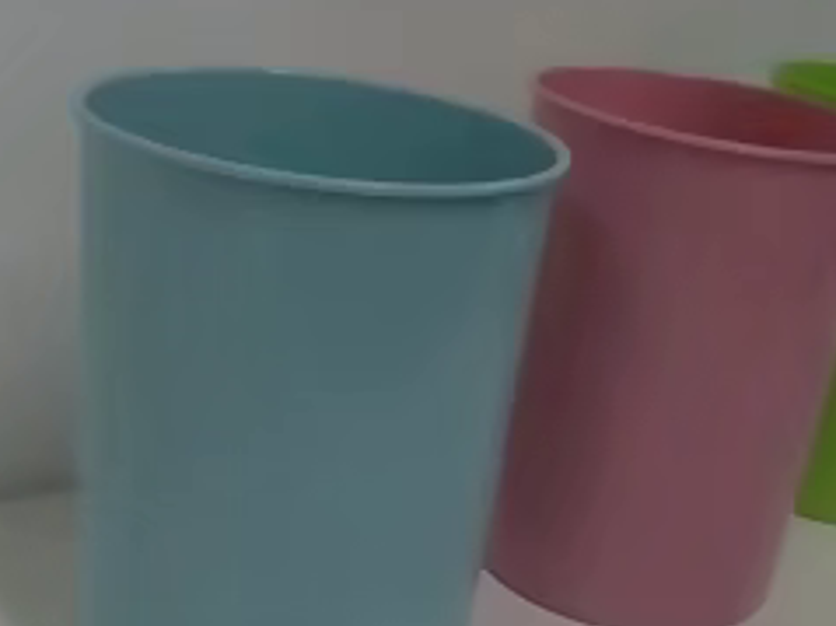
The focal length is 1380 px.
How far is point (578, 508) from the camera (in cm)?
56.4
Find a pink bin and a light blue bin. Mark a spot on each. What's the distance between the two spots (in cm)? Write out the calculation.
Pink bin: pixel (694, 299), depth ≈ 51.0 cm
Light blue bin: pixel (302, 361), depth ≈ 39.2 cm
Gap in the image plane ≈ 13.6 cm
Depth gap = 51.0 - 39.2 = 11.8 cm
Total distance = sqrt(gap in the image plane^2 + depth gap^2) = sqrt(13.6^2 + 11.8^2) = 18.0 cm
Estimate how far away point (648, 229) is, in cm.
50.2
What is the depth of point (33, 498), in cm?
62.1
